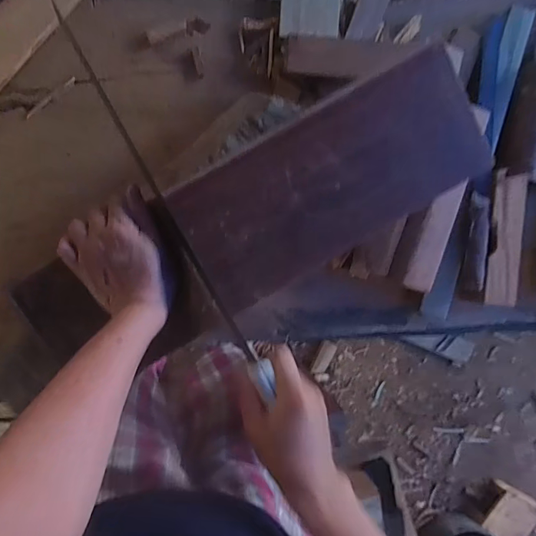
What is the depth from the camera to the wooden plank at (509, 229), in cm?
48.0
